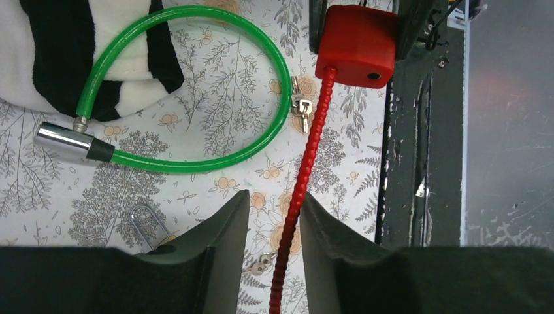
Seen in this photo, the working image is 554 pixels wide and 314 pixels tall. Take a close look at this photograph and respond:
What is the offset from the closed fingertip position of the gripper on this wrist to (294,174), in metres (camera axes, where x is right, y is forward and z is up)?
(0.021, 0.189, 0.001)

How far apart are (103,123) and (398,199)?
0.361 meters

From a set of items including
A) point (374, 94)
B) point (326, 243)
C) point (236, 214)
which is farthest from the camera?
point (374, 94)

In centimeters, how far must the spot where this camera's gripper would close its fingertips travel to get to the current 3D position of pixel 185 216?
18.8

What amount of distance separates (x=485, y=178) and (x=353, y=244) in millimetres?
426

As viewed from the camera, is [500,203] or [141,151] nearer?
[141,151]

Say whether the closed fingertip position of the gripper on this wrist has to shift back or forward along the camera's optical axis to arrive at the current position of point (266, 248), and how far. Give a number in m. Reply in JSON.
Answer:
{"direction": "forward", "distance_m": 0.170}

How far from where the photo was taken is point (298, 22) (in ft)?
1.201

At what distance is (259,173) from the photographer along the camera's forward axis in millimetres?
329

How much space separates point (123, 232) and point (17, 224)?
0.094m

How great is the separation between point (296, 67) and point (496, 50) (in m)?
0.337

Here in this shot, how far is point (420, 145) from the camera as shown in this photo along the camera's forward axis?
38.4 cm

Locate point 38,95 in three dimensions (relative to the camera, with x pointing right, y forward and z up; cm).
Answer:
(-22.2, 25.8, 6.0)

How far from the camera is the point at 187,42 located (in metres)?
0.328

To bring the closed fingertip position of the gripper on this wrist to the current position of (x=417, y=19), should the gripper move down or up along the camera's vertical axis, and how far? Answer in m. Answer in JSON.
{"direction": "up", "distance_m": 0.076}

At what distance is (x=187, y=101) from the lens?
0.319m

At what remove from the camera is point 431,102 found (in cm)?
39.6

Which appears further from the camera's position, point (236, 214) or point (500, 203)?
point (500, 203)

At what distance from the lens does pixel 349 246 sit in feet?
0.250

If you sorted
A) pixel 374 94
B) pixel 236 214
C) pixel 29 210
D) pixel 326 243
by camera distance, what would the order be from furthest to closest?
pixel 374 94
pixel 29 210
pixel 236 214
pixel 326 243

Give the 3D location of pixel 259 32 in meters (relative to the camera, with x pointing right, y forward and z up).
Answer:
(-0.023, 0.336, 0.153)

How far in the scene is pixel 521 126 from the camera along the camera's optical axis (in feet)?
1.411

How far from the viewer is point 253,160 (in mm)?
329

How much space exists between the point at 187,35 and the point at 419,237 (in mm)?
384

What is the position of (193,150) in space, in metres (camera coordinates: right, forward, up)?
(-0.095, 0.314, 0.010)

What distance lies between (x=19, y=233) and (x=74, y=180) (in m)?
0.065

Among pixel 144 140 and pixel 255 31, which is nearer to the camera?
pixel 144 140
